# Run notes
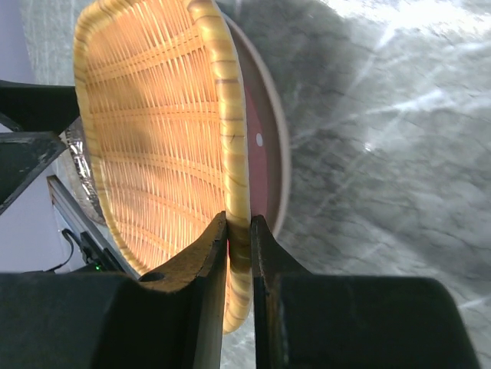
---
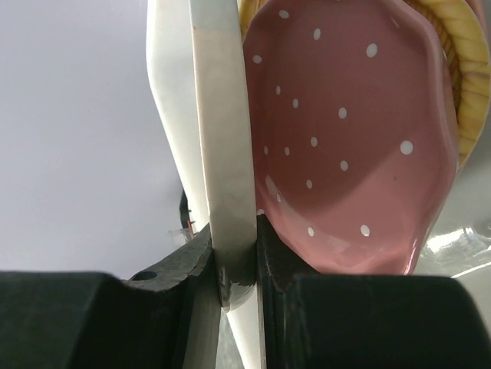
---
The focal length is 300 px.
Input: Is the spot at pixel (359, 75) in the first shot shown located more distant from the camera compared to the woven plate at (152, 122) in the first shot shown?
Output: No.
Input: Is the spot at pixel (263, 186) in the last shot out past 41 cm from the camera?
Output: No.
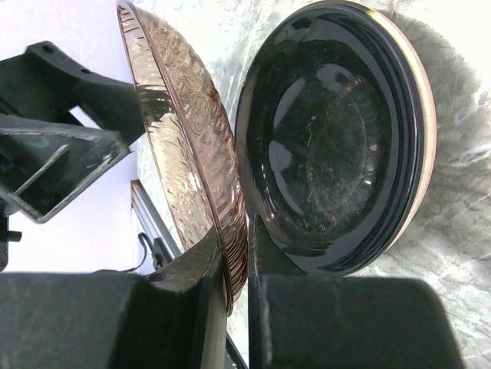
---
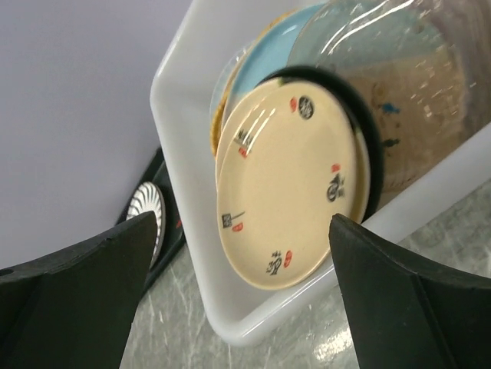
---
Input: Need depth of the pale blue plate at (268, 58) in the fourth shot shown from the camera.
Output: The pale blue plate at (268, 58) in the fourth shot shown sits about 28.7 cm away.
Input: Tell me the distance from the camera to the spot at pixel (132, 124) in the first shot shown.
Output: Looks like 22.3 cm.
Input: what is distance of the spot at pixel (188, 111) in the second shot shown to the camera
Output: The camera is 34.0 cm from the spot at pixel (188, 111) in the second shot shown.
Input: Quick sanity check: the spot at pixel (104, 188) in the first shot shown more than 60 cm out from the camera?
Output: No.
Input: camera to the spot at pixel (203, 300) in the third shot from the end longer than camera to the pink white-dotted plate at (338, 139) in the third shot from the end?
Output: No.
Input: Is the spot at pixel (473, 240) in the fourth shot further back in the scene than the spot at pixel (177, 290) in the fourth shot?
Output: No.
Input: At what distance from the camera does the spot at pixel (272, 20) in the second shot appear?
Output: Roughly 19.3 cm.
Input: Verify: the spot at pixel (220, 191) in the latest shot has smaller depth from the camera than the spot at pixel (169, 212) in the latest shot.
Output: Yes.
